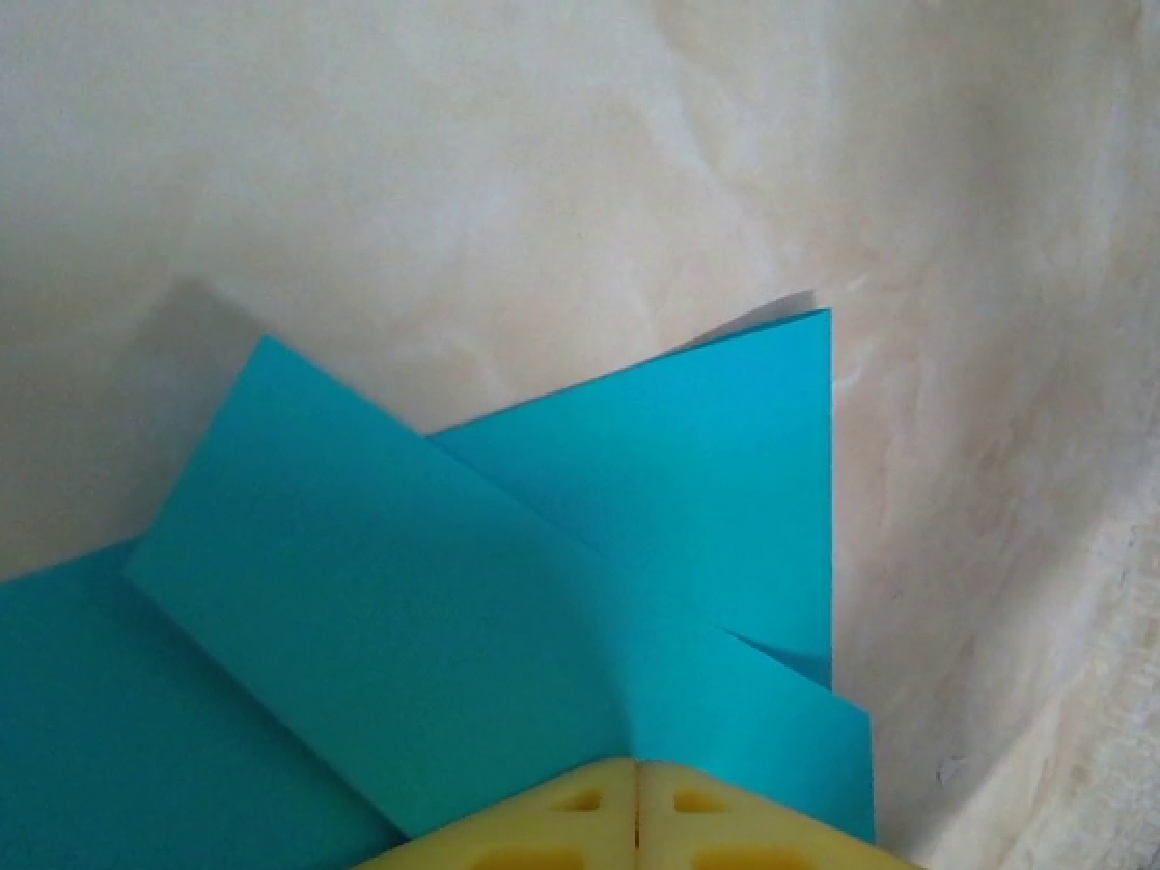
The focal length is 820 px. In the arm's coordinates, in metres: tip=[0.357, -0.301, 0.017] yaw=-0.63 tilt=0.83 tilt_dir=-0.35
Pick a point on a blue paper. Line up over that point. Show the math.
Blue paper: pixel (160, 829)
Spot straight below the gripper: (622, 795)
Offset right in the picture ≈ -0.048 m
Offset up in the picture ≈ 0.020 m (as if seen from straight overhead; perspective puts the point's pixel below the landing spot)
Picture right, in the arm's axes = (cos(yaw), sin(yaw)) = (cos(-0.63), sin(-0.63)) = (0.808, -0.589)
Picture up, in the arm's axes = (-sin(yaw), cos(yaw)) = (0.589, 0.808)
Move = offset right * picture right + offset up * picture up = -0.048 * (0.808, -0.589) + 0.020 * (0.589, 0.808) = (-0.027, 0.044) m
New position = tip + move = (0.357, -0.301) + (-0.027, 0.044) = (0.330, -0.257) m
Length of the move = sqrt((-0.027)^2 + 0.044^2) = 0.052 m
Already lined up (within 0.02 m)? 0.052 >= 0.02, so no
